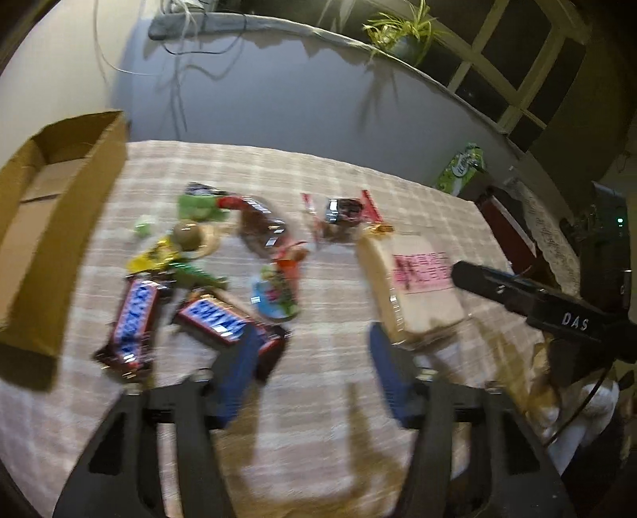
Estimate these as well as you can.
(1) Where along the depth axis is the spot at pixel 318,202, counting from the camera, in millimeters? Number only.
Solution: 268
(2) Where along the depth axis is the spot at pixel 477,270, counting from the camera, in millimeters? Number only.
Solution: 130
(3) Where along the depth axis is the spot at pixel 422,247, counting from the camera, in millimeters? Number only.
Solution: 228
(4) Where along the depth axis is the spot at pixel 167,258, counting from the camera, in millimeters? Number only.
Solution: 163
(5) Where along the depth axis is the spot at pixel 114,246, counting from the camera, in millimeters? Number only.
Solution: 157
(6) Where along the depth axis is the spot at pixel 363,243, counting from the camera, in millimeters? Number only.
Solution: 225
